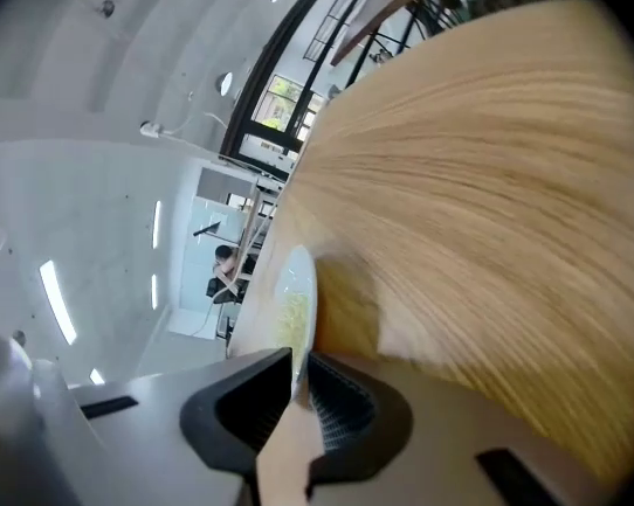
distance from camera to the spot at pixel <324, 171> = 0.2 m
direct distance the spot at pixel <324, 171>–the spot at pixel <140, 333> = 6.6 m
depth reading for the spot at pixel <176, 177> = 3.9 m
the spot at pixel <215, 157> z-depth = 4.2 m
